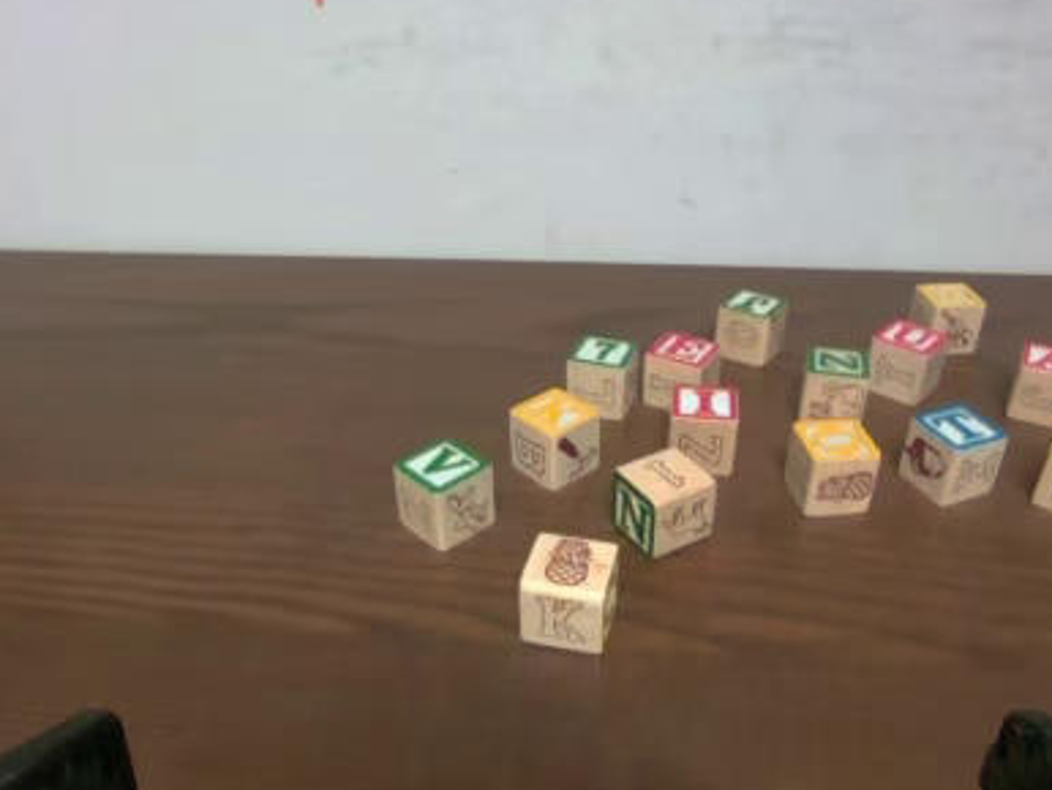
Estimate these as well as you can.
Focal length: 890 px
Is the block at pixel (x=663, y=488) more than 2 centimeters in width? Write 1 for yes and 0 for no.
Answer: 1
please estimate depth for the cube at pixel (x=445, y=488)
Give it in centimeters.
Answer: 35.1 centimeters.
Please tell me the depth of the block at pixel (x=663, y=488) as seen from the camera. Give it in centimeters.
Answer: 34.9 centimeters.
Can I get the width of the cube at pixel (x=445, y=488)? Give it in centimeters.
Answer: 4.3 centimeters.
